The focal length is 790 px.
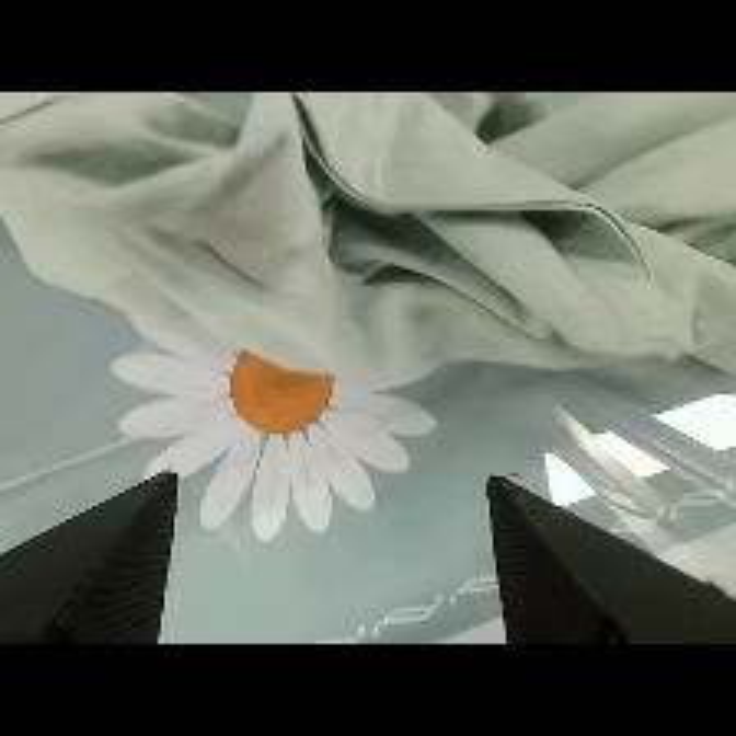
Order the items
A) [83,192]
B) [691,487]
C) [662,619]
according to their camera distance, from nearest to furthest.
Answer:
[662,619] → [83,192] → [691,487]

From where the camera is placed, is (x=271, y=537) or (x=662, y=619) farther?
(x=271, y=537)

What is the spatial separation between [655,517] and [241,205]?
0.726 ft

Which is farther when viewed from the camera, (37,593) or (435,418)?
(435,418)

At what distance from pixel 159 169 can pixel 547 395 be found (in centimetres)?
17.0

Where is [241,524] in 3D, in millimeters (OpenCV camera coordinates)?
(-39, 54, 300)

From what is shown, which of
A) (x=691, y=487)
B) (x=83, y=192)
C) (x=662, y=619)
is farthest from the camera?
(x=691, y=487)

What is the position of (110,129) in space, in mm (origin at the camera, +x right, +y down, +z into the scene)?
(-73, -79, 249)

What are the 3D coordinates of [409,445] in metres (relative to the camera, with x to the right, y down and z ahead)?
(0.026, 0.025, 0.306)

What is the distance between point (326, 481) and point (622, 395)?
12.6cm

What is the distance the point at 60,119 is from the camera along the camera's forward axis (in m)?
0.244

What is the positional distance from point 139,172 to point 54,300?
0.168 feet

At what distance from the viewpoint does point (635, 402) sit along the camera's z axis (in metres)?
0.324

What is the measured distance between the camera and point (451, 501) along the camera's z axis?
0.318 m

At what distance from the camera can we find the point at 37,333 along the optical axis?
26.4cm

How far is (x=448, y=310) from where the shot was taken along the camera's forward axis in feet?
0.941

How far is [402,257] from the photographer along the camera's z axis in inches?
10.72

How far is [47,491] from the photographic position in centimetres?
28.0

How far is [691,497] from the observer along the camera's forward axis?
34.4 centimetres

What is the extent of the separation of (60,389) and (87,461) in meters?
0.028

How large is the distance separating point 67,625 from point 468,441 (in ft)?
0.808

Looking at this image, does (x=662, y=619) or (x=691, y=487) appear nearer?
(x=662, y=619)

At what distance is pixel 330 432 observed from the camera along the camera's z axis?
0.297 m
